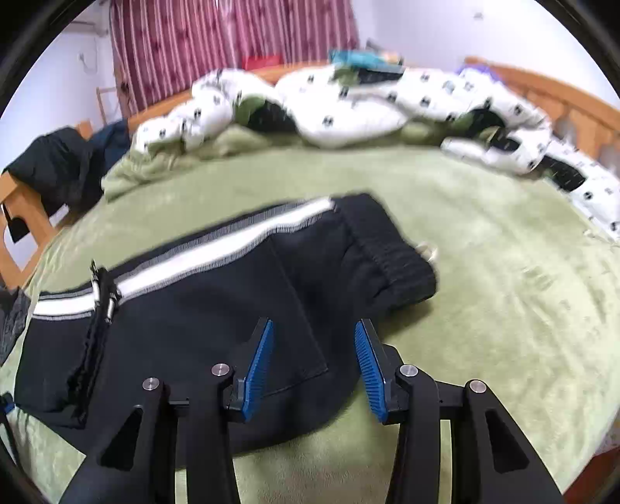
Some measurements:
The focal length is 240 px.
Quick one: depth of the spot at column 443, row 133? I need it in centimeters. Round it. 50 cm
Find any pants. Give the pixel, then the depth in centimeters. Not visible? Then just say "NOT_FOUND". column 194, row 318, 21 cm
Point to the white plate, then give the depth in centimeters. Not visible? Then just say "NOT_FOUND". NOT_FOUND
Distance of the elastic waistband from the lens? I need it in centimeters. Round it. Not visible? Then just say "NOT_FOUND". 18 cm
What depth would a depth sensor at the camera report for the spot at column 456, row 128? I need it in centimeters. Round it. 46 cm
